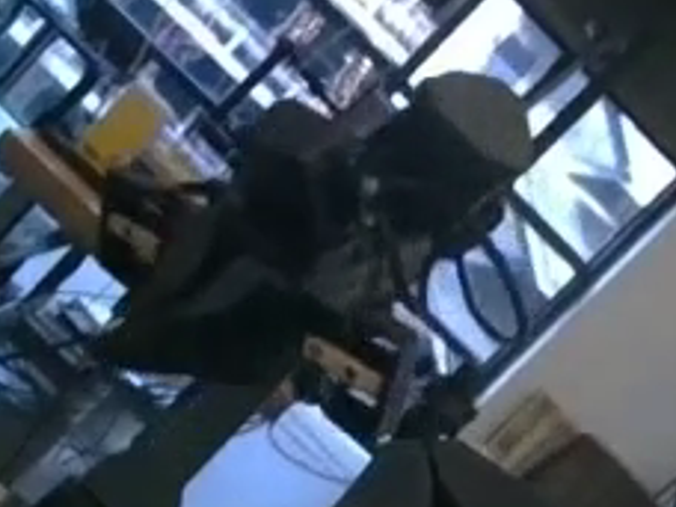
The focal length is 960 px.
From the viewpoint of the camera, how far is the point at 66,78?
13.698 ft

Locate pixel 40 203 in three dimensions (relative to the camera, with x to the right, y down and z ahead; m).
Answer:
(-0.582, -0.096, 1.896)

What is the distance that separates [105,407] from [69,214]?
1.082 meters

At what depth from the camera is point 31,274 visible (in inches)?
111.43

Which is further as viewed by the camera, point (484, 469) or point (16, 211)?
point (16, 211)

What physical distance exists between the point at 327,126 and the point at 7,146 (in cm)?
160.5

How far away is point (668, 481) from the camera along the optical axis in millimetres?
4477

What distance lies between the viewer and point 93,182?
6.739ft

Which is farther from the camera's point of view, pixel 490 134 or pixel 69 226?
pixel 69 226

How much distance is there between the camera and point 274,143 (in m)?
0.420

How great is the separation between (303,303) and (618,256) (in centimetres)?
431.0

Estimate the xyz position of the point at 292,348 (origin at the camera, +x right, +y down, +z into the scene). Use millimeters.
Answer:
(-20, 42, 420)

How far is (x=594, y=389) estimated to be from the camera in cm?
451.3

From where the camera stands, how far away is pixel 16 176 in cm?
189.5

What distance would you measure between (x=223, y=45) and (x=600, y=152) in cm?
177.9

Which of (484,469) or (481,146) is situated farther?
(481,146)

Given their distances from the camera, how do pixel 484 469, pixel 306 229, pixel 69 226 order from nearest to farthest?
pixel 484 469 < pixel 306 229 < pixel 69 226

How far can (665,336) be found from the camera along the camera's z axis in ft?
14.782

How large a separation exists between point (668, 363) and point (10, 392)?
304.0cm

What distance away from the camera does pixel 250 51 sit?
4.143m

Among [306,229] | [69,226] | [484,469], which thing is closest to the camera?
[484,469]

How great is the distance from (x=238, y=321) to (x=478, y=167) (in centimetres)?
13.0

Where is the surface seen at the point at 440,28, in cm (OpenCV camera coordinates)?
(44.7, -97.3, 423.9)
